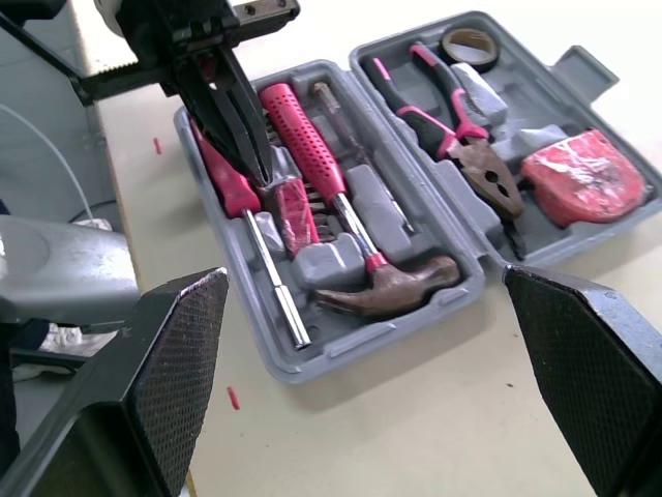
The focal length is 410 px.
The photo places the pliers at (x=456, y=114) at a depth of 10.4 inches.
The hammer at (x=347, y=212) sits 9.2 inches from the camera.
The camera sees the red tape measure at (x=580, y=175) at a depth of 9.0 inches.
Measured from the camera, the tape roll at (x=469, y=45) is 11.9 inches away.
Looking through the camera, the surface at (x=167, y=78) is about 8.3 inches away.
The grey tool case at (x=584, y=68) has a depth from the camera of 10.2 inches.
